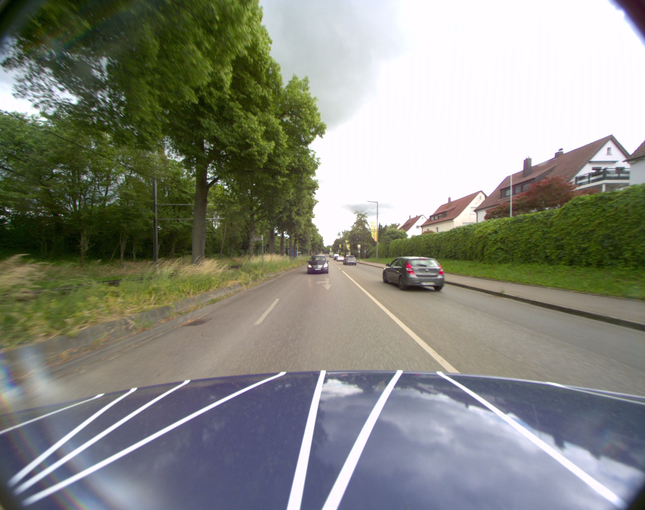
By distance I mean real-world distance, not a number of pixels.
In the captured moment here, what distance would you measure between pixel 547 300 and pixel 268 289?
10.9 m

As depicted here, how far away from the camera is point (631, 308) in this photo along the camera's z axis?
6.22 metres

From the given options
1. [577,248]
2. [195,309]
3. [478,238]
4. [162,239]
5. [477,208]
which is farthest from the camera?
[477,208]

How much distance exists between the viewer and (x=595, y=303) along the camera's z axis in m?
6.87

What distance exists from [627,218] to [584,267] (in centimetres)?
235

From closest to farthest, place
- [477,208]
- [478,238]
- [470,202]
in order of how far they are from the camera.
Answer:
[478,238] → [477,208] → [470,202]

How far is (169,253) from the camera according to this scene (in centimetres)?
3144

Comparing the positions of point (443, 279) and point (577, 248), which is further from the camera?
point (577, 248)

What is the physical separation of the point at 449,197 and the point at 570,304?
45394 millimetres

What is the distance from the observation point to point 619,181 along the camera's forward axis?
1941cm

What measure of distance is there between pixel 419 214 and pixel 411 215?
3659 millimetres

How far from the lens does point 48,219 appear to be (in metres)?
16.9

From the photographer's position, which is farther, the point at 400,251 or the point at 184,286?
the point at 400,251

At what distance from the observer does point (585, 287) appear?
8.44 meters

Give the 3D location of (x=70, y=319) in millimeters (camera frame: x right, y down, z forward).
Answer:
(-4574, 1111, 4092)

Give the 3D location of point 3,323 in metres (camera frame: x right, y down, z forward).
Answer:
(-4.77, 0.98, 3.37)

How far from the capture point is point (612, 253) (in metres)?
8.77

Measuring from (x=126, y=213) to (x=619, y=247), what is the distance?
31.2 meters

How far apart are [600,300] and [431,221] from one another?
4449 centimetres

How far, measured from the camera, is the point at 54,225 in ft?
64.5

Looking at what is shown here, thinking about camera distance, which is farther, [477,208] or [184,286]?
[477,208]

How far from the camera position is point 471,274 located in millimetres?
14470

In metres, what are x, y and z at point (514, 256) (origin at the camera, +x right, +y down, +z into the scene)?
(11.27, -0.05, 13.40)
